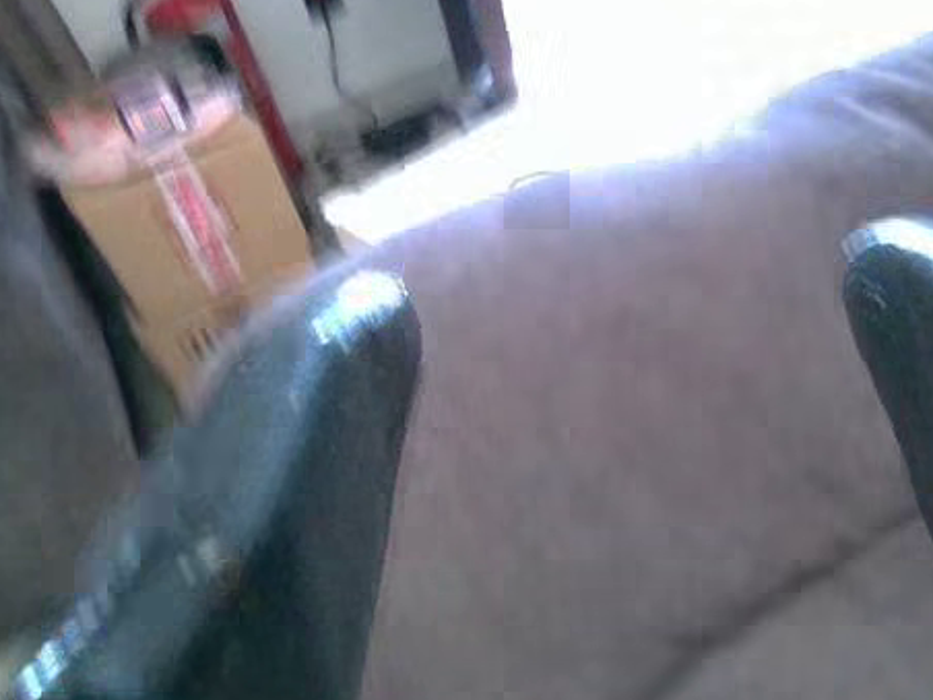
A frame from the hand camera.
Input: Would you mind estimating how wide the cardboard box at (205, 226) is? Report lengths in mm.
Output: Roughly 224 mm.
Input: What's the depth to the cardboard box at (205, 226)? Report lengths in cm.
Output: Roughly 101.5 cm.
